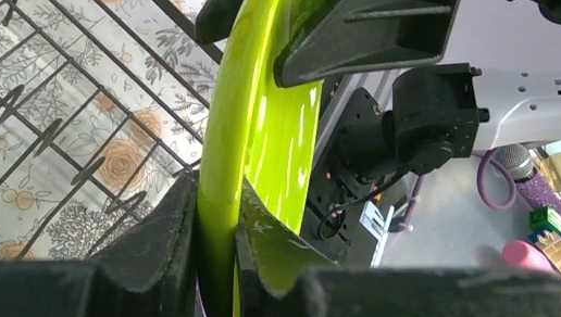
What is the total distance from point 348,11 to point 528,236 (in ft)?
2.379

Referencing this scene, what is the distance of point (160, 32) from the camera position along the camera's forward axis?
0.418 m

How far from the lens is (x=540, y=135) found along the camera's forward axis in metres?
0.428

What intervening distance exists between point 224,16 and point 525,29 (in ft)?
2.084

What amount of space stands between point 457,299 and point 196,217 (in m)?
0.075

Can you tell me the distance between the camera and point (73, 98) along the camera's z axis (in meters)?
0.339

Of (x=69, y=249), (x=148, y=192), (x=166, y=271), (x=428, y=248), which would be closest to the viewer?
(x=166, y=271)

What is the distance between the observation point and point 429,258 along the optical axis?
58.7cm

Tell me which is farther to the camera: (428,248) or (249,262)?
(428,248)

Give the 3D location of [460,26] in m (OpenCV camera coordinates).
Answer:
(0.268, -0.200, 0.729)

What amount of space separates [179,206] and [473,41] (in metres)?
0.729

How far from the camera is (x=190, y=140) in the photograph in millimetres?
404

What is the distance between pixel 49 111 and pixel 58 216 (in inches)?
3.09

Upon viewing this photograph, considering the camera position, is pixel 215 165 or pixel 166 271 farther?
pixel 215 165

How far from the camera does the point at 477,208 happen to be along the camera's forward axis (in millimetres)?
706

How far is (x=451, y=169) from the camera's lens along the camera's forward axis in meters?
0.695

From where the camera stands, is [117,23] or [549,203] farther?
[549,203]

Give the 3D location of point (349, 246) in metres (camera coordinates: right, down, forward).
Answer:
(0.067, 0.088, 0.491)

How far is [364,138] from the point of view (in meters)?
0.495

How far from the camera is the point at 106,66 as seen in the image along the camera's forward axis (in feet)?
1.207

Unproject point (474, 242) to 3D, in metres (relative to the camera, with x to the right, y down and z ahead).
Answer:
(0.255, 0.111, 0.669)

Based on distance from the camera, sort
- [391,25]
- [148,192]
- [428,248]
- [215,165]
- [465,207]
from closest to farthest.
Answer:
[215,165] < [391,25] < [148,192] < [428,248] < [465,207]

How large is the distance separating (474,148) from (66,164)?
0.347 metres
